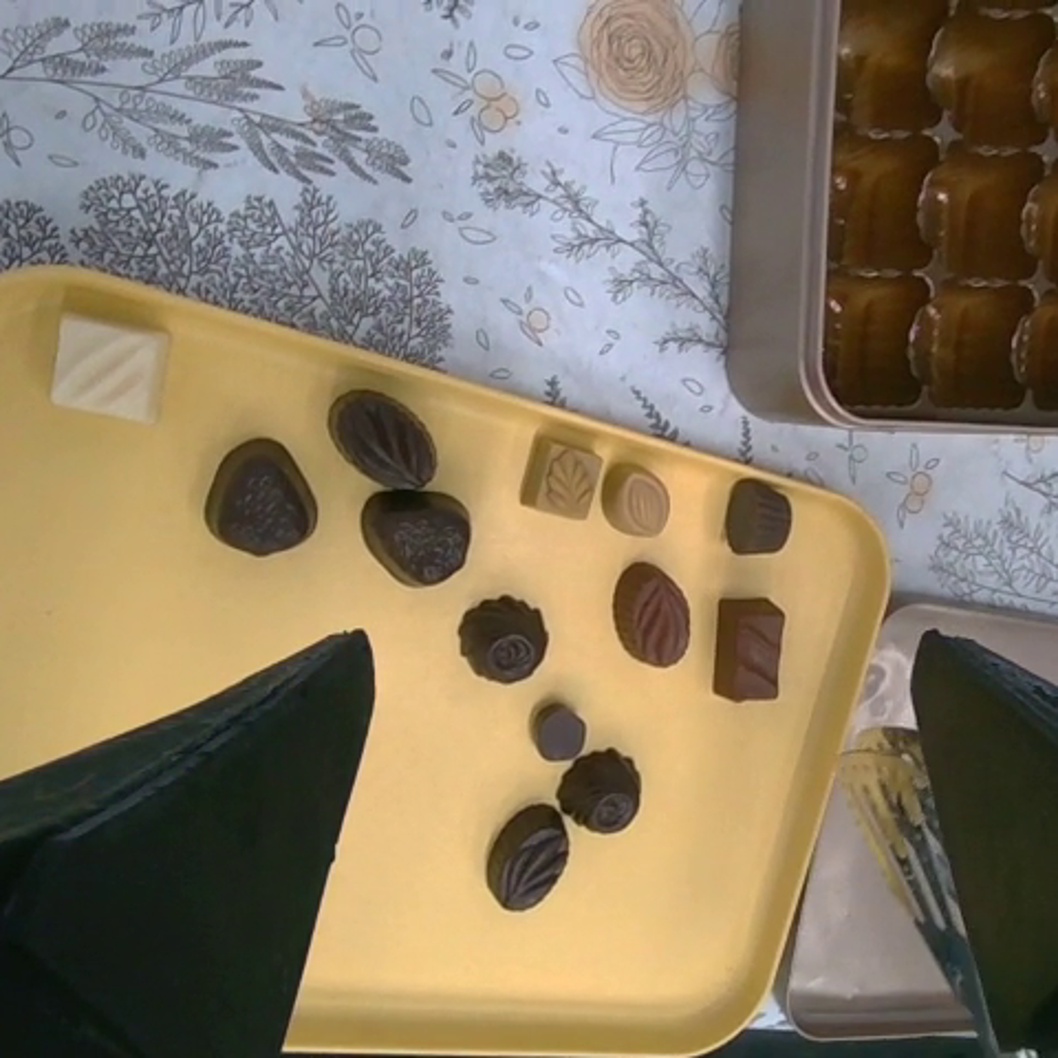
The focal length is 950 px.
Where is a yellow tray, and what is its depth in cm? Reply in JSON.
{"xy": [62, 611], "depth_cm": 26.9}
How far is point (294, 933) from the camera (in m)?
0.116
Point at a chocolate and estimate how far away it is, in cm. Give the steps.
Pixel: (256, 512)
Edges: (231, 452), (280, 549)
Size in pixels = sqrt((280 - 231)**2 + (549 - 452)**2) = 109 px
Actual size ~ 3.1 cm
Distance from the camera = focal length * actual size / size in pixels = 950 * 3.1 / 109 = 27.0 cm
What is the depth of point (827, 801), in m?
0.378
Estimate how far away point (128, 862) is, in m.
0.079
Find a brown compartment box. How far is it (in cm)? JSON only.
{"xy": [1003, 148], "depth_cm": 31.1}
